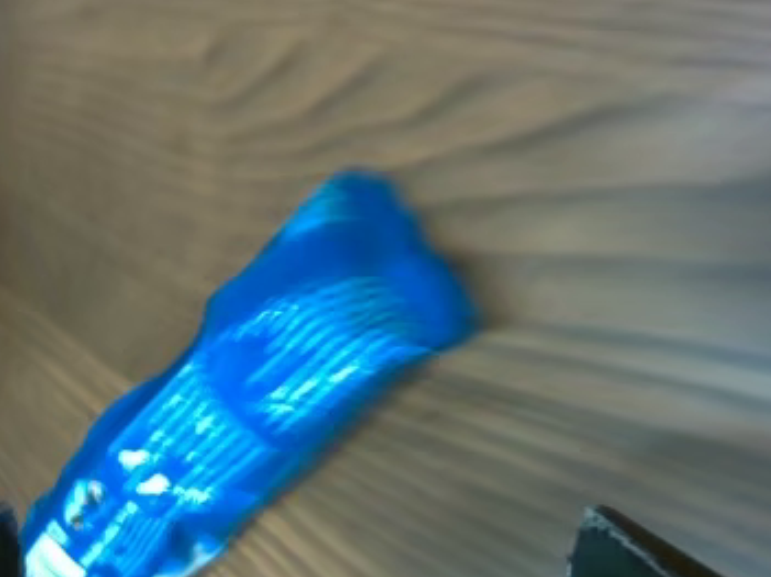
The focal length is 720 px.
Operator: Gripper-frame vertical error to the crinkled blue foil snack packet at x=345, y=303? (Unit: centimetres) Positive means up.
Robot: 0.7
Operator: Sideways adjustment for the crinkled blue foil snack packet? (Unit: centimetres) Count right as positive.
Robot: 1.1
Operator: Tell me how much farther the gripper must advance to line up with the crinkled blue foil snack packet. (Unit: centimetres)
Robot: 5.8
